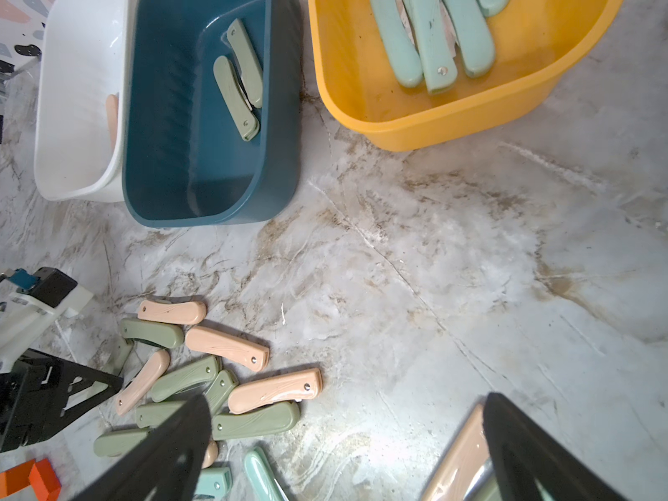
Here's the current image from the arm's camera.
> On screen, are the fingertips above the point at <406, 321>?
No
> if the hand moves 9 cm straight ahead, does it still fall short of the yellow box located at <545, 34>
Yes
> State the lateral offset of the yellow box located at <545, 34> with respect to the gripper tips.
13 cm right
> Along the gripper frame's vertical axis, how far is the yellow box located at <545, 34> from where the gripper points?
12 cm up
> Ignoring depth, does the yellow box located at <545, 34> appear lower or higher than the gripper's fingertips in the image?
Higher
